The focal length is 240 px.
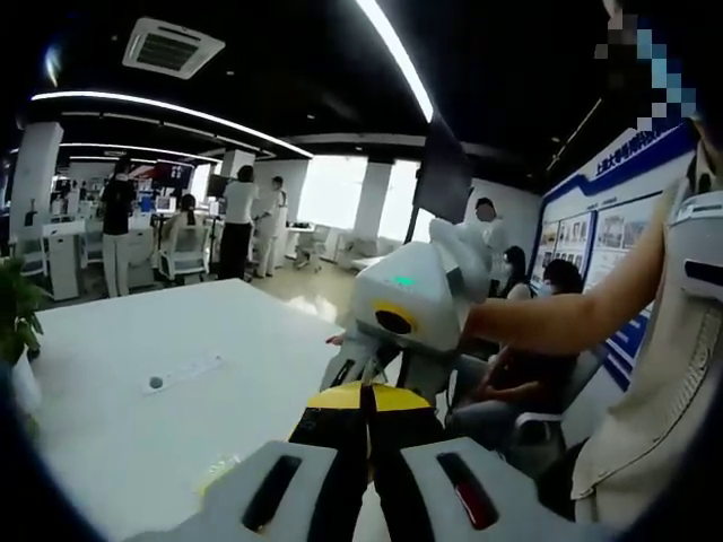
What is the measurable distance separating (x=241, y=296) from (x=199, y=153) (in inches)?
273.06

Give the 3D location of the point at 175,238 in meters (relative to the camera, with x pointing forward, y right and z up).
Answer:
(1.816, -1.905, 0.329)

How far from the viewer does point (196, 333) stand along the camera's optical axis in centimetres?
62.1

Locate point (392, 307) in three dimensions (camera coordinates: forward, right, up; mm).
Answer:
(129, 14, -20)

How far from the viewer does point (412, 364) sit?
0.16 m

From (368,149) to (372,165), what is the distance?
1.299 ft

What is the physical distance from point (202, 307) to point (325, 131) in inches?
182.54

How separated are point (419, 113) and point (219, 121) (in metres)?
3.36

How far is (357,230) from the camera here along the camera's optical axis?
525.1 cm

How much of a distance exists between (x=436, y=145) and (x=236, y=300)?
102.0cm

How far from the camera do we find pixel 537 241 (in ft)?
11.90

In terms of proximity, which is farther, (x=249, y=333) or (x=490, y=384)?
(x=490, y=384)

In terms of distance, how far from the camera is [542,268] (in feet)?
9.97

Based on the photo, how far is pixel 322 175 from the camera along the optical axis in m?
5.51

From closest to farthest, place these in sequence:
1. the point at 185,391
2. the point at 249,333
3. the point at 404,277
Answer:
the point at 404,277 → the point at 185,391 → the point at 249,333

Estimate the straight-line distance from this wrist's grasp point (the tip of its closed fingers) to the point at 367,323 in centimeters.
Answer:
3.6

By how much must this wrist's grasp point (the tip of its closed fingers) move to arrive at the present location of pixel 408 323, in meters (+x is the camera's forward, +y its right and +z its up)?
(0.006, 0.026, 0.022)

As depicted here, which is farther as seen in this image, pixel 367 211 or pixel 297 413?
pixel 367 211

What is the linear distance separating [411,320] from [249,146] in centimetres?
688.8

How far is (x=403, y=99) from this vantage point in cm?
267.4

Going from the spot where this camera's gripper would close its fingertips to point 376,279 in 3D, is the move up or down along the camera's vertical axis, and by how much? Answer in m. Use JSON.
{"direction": "up", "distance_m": 0.046}

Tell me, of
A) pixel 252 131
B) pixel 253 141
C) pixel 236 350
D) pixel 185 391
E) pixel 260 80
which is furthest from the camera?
pixel 253 141

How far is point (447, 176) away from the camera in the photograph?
2.846ft

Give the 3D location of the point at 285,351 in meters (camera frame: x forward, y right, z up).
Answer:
(0.691, -0.254, -0.251)

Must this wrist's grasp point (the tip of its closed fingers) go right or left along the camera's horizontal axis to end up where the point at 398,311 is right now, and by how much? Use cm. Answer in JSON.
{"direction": "right", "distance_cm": 2.0}

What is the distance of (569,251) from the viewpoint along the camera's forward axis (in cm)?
208.2

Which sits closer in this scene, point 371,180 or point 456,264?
point 456,264
